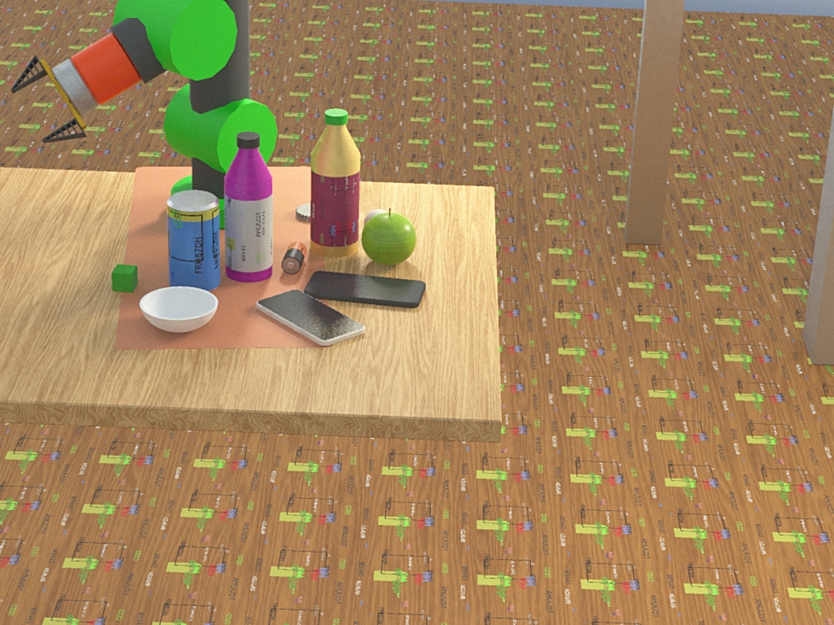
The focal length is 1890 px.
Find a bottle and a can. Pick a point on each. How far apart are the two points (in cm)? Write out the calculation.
Bottle: pixel (335, 190), depth ≈ 250.5 cm
Can: pixel (194, 240), depth ≈ 238.8 cm
Gap in the image plane ≈ 18.7 cm
Depth gap = 250.5 - 238.8 = 11.7 cm
Distance = √(gap in the image plane² + depth gap²) = √(18.7² + 11.7²) = 22.1 cm
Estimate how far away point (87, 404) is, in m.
2.155
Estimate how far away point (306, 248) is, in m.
2.571
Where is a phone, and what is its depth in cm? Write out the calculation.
Location: (366, 289)
Edges: (308, 283), (423, 295)
Size in the image = √((423 - 308)² + (295 - 283)²) = 116 px
Real size ≈ 15.1 cm
Distance from the camera = focal length · real size / size in the image = 1890 · 15.1 / 116 = 246.0 cm
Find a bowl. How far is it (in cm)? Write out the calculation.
Location: (178, 308)
Edges: (141, 309), (216, 309)
Size in the image = 216 - 141 = 75 px
Real size ≈ 9.2 cm
Distance from the camera = focal length · real size / size in the image = 1890 · 9.2 / 75 = 231.8 cm
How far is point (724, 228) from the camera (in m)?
5.124
